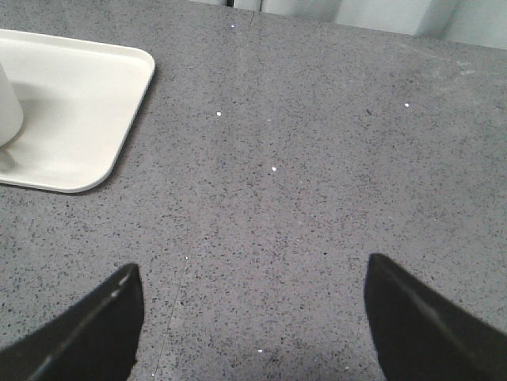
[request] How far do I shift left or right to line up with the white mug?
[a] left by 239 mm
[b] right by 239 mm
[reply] a
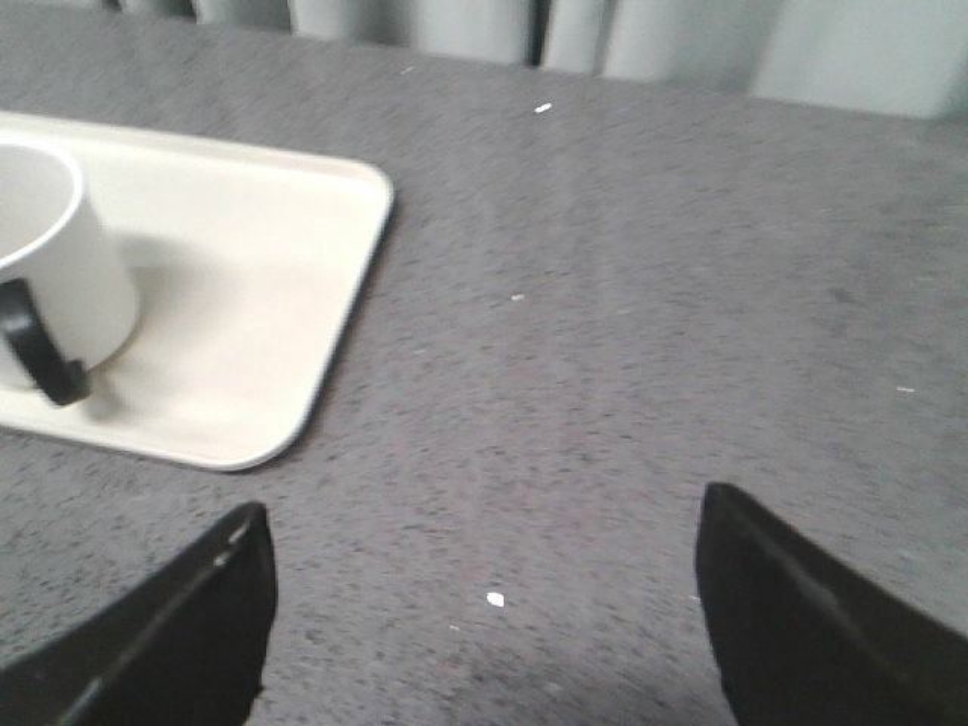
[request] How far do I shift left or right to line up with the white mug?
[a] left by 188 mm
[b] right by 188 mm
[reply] a
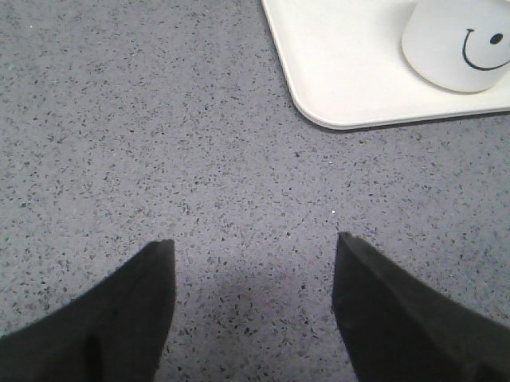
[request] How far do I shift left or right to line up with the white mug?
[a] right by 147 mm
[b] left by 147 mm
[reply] a
